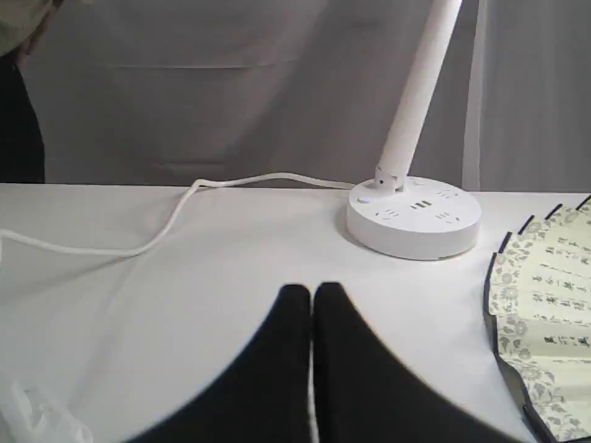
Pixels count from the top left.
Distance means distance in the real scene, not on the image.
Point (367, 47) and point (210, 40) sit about 39cm from each other.
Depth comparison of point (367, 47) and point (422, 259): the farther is point (367, 47).
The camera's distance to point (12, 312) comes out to 47cm.
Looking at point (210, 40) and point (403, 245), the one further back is point (210, 40).
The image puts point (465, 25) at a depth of 111cm.
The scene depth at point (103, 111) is 144cm.
